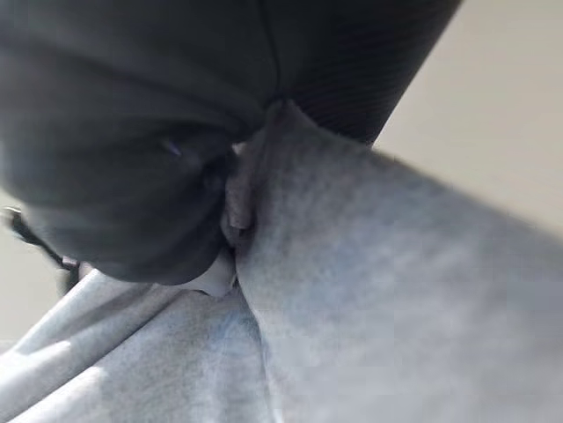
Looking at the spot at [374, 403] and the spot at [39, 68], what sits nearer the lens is the spot at [39, 68].
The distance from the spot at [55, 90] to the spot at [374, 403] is 87 mm.
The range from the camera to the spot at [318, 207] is 80 mm.
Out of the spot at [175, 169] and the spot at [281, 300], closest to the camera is the spot at [175, 169].
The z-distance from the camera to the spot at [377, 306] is 67 mm.
